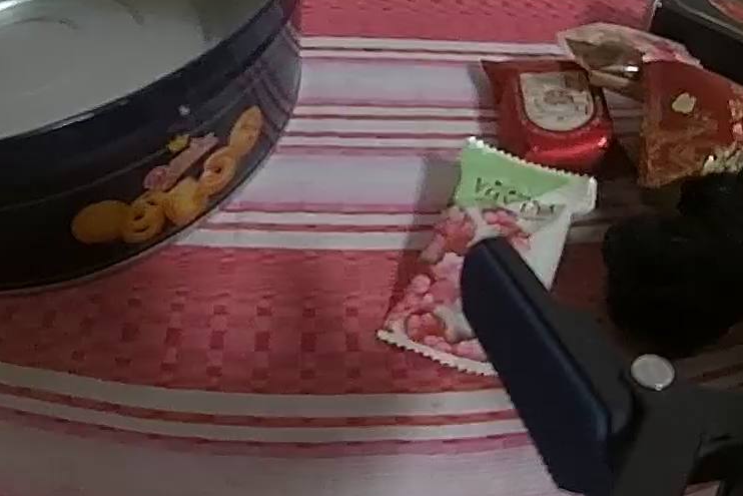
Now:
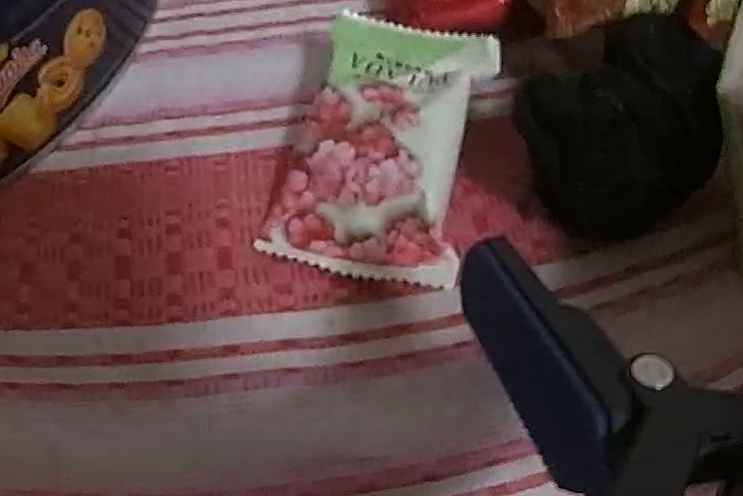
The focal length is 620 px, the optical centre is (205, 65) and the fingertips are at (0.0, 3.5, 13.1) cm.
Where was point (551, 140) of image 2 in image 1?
[629, 271]
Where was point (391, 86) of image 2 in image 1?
[506, 212]
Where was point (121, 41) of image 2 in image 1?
[267, 134]
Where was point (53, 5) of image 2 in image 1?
[230, 103]
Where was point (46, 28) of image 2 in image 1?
[220, 123]
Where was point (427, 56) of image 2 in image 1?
[537, 188]
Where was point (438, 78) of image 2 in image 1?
[545, 209]
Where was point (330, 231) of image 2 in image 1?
[443, 329]
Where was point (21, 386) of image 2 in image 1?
[163, 437]
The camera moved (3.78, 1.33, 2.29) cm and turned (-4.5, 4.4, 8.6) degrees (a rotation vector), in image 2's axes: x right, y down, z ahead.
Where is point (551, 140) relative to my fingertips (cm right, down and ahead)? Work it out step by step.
Same point in image 1: (629, 271)
Lens distortion: too large to triangulate
Depth by eye ≈ 14.8 cm
Right of the camera ≈ 9.4 cm
Down from the camera ≈ 2.0 cm
From the fingertips = (right, down, depth) − fingertips = (9.4, 2.0, 14.8) − (0.0, 3.5, 13.1) = (9.4, -1.5, 1.7) cm
Would closing now pinch that exact spot? no
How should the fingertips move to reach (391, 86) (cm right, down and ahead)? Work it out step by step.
Same point in image 1: (506, 212)
Lens distortion: too large to triangulate
Depth by eye ≈ 17.7 cm
Right of the camera ≈ 5.5 cm
Down from the camera ≈ 0.6 cm
From the fingertips = (right, down, depth) − fingertips = (5.5, 0.6, 17.7) − (0.0, 3.5, 13.1) = (5.5, -2.9, 4.6) cm
Would closing now pinch that exact spot? no
